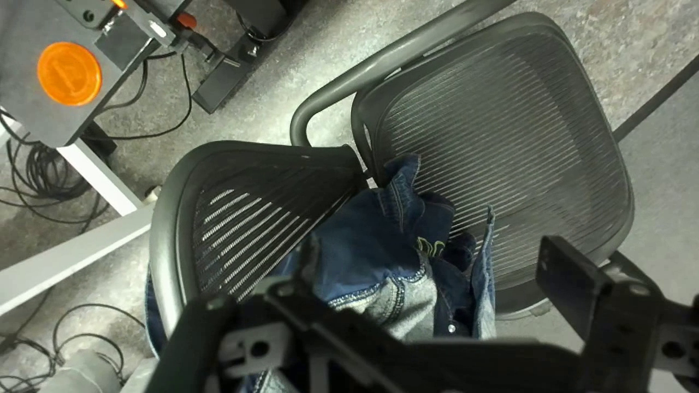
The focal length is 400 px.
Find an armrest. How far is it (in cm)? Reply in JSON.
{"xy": [445, 21], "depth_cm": 50.1}
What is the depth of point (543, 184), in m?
0.806
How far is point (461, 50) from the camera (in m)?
0.748
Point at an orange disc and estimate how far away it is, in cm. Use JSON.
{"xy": [69, 71], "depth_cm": 44.7}
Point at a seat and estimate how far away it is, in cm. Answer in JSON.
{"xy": [481, 102], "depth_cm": 77.6}
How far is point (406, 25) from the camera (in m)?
1.136
